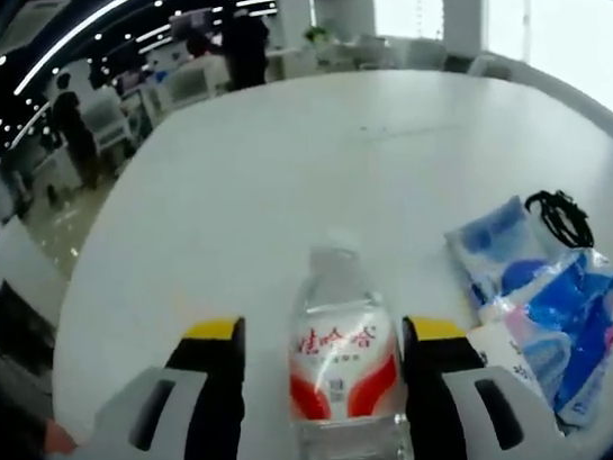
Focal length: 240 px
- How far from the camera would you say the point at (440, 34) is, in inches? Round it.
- 76 inches
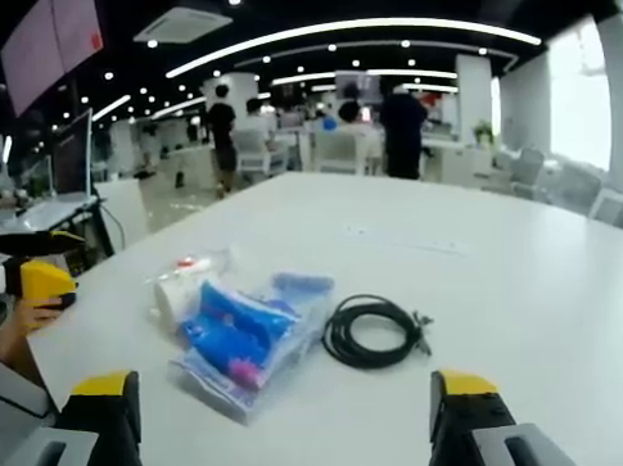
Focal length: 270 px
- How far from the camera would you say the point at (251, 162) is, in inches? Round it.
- 117 inches
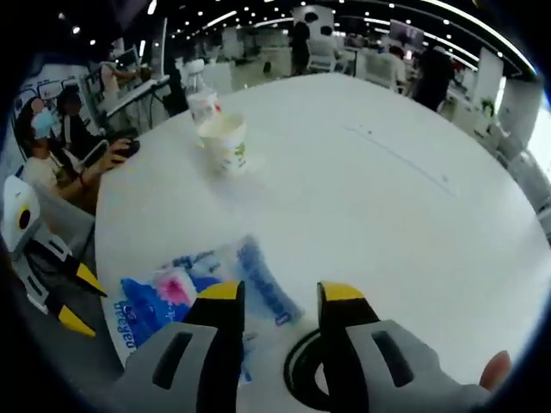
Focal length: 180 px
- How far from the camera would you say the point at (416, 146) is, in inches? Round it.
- 13 inches
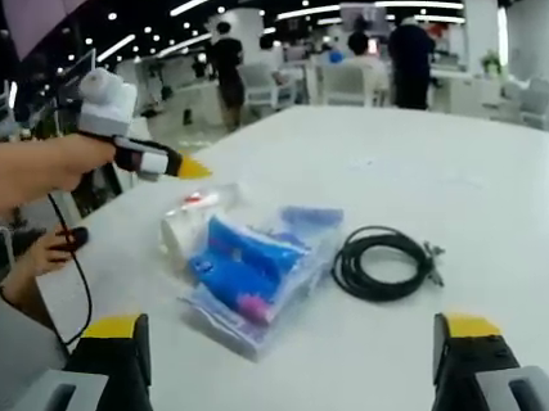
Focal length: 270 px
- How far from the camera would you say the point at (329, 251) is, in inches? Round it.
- 13 inches
